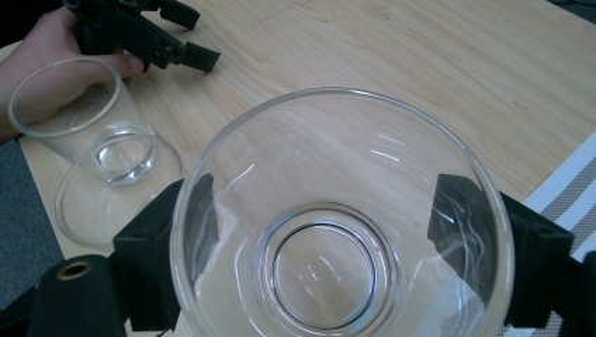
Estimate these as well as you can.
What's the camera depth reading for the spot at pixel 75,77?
26.4 cm
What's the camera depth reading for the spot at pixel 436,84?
32.4 cm
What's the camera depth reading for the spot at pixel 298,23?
37.9 cm
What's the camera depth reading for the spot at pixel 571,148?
28.2 cm
